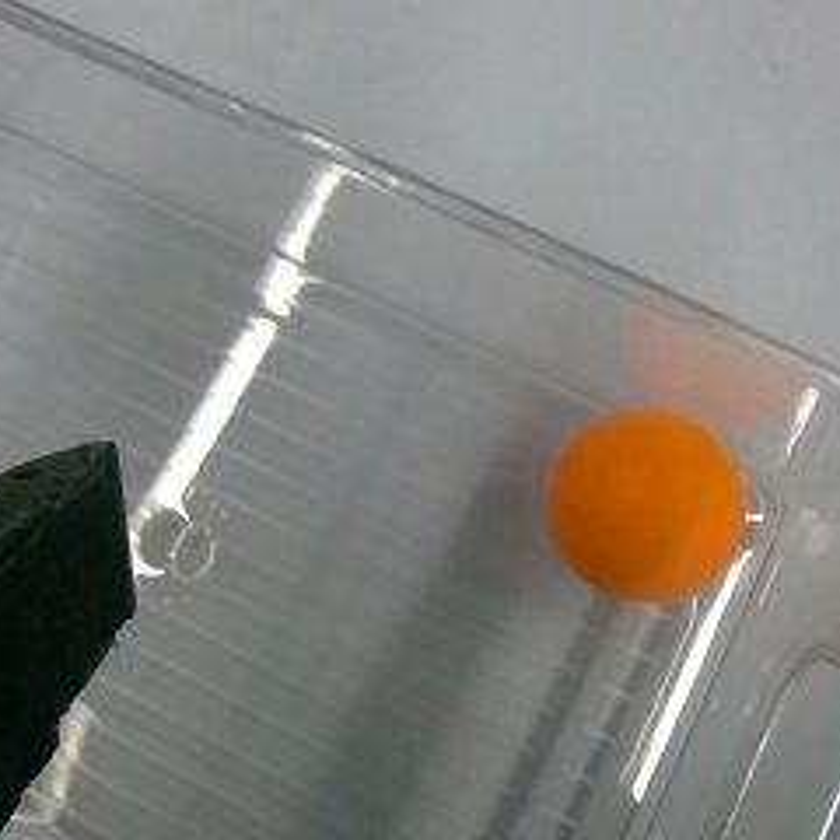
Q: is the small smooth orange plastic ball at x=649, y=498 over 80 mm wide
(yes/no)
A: no
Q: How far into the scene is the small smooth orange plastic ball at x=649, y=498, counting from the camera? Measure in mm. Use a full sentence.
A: Looking through the camera, the small smooth orange plastic ball at x=649, y=498 is about 150 mm away.
